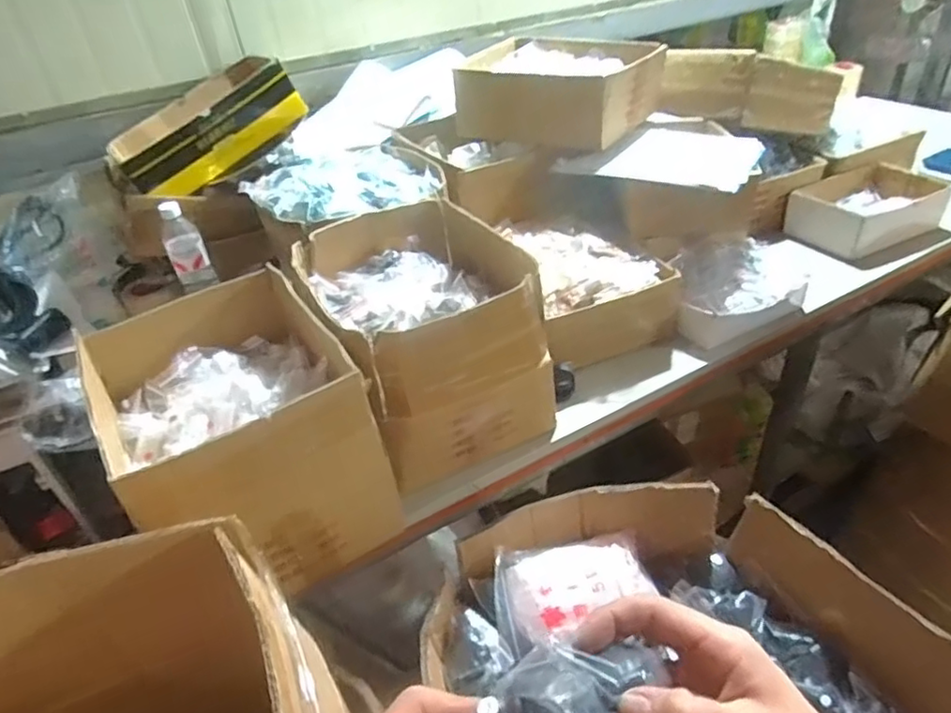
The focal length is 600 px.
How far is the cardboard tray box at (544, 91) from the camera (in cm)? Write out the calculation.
Edge pixels: (454, 87), (659, 96)
Real size ≈ 40.3 cm
Size in pixels = √((659 - 454)² + (96 - 87)²) = 205 px
Distance from the camera = focal length · real size / size in pixels = 600 · 40.3 / 205 = 118.0 cm
